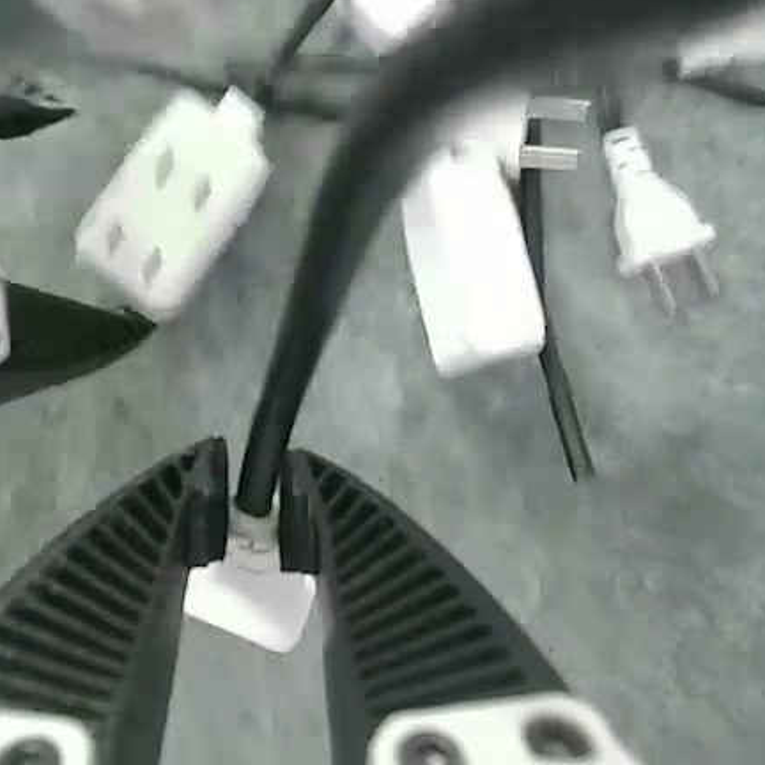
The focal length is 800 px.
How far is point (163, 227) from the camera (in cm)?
21.2
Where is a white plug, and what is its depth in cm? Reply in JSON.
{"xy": [185, 188], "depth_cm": 21.3}
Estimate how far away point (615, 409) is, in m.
0.23
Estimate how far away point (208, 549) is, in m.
0.12
